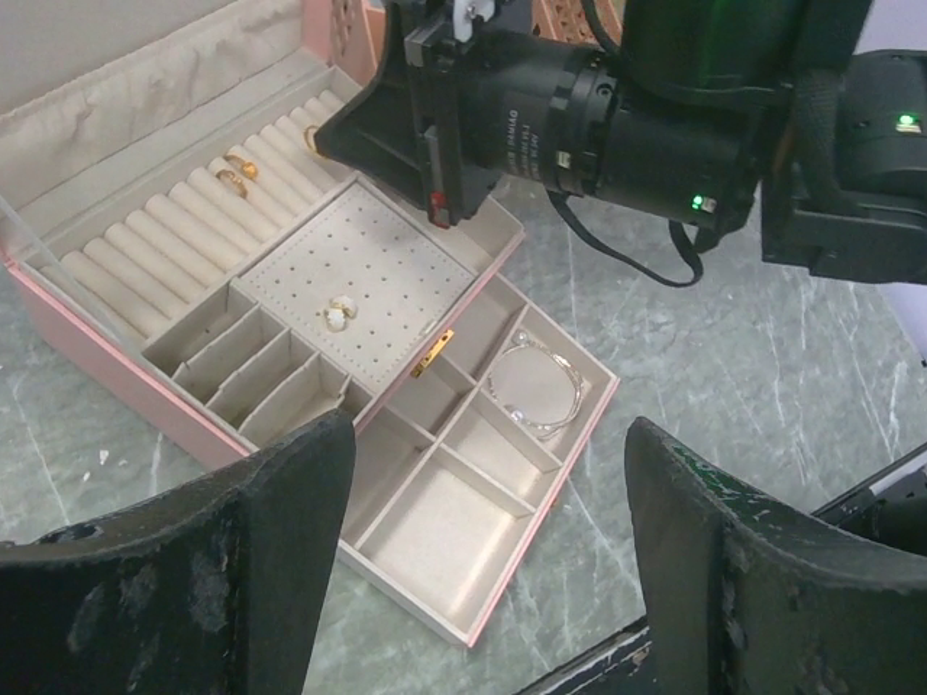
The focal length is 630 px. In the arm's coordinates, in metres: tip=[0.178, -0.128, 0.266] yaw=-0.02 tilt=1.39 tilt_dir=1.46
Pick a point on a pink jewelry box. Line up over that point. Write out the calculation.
Pink jewelry box: at (180, 264)
Spot straight below the gripper: (304, 570)
Gap right in the picture ≈ -0.098 m
Gap up in the picture ≈ 0.138 m
Picture right, in the arm's axes = (cos(yaw), sin(yaw)) = (cos(-0.02), sin(-0.02)) = (1.000, -0.020)
Picture up, in the arm's axes = (-sin(yaw), cos(yaw)) = (0.020, 1.000)
Move = gap right × picture right + gap up × picture up = -0.098 × (1.000, -0.020) + 0.138 × (0.020, 1.000) = (-0.095, 0.140) m
Target = tip + move = (0.178, -0.128) + (-0.095, 0.140) = (0.083, 0.012) m
Distance to move = √((-0.095)² + 0.140²) = 0.169 m
Lined up already (within 0.02 m)? 0.169 ≥ 0.02, so no
